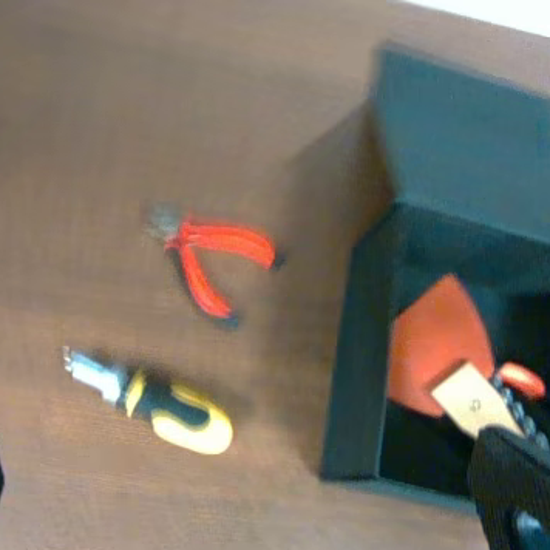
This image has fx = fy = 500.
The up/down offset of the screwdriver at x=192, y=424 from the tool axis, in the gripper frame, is 14.3 cm down.
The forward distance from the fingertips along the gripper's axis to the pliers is 28.4 cm.
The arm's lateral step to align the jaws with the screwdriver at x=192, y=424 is 2.9 cm left.
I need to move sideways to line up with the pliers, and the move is 0.8 cm left.
